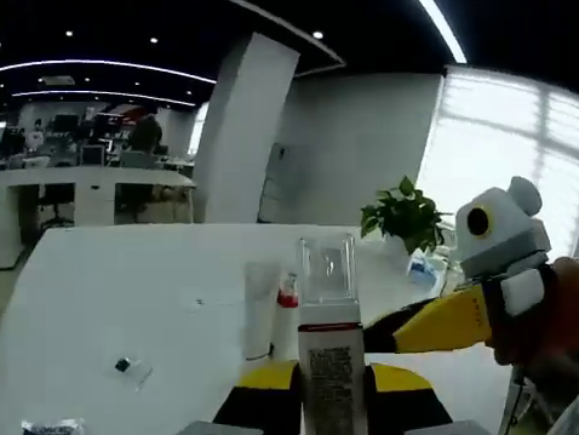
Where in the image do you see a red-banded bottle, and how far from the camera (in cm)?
[287, 296], 34.6 cm

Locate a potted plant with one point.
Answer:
(405, 217)

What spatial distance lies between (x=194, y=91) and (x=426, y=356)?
649.8 centimetres

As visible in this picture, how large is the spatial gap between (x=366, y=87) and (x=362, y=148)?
823 mm

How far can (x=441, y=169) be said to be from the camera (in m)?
2.141

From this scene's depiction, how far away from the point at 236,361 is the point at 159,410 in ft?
0.517

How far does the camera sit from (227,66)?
261.6 centimetres

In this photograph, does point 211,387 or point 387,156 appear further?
point 387,156

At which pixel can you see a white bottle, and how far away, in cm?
(334,406), 8.5 cm

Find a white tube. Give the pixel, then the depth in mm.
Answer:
(259, 303), 317 mm

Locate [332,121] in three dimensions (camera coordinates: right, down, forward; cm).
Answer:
(52.0, -125.3, 314.1)

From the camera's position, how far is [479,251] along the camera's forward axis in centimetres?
15.7

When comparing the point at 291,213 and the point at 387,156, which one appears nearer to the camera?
the point at 387,156

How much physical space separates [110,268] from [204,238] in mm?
401

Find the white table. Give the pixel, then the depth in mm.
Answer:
[112,303], 409 mm

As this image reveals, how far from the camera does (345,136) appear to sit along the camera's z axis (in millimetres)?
2979

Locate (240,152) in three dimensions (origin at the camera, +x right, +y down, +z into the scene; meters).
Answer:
(-0.545, -0.714, 2.708)

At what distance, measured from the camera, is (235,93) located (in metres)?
2.445

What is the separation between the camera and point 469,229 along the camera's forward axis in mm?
166

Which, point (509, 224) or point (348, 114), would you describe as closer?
point (509, 224)

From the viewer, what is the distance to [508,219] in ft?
0.445

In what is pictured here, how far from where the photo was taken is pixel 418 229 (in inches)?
36.90
